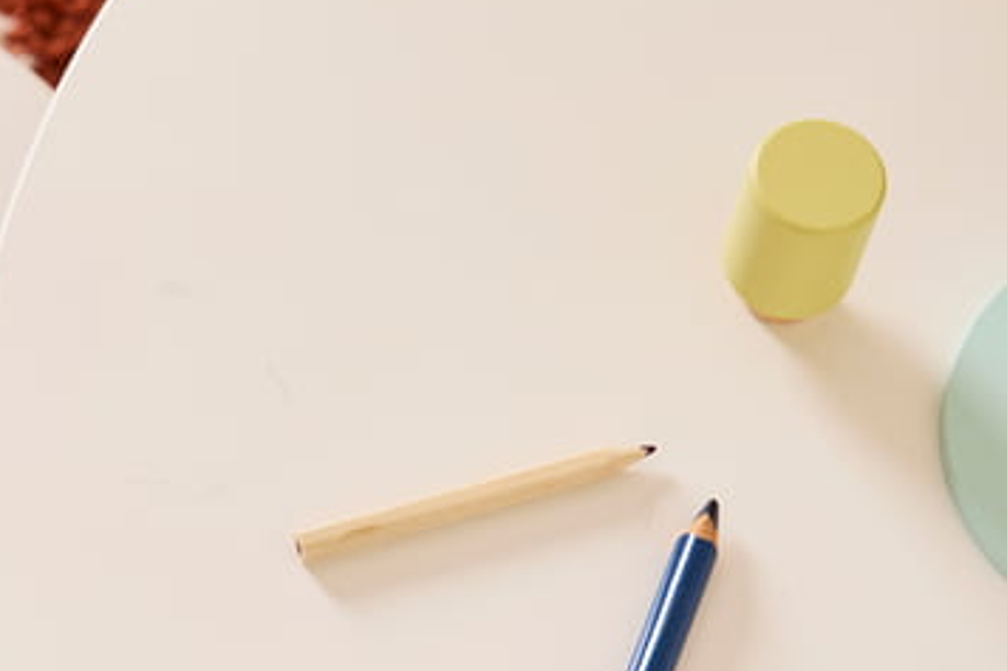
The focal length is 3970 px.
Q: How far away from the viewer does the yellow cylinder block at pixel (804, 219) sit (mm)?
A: 932 mm.
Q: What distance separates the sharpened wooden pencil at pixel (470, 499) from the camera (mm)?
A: 931 mm.
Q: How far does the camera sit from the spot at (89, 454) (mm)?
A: 936 mm.
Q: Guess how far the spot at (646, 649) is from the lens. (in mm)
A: 918 mm.
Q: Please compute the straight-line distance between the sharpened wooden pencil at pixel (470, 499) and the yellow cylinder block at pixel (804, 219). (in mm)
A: 102 mm.
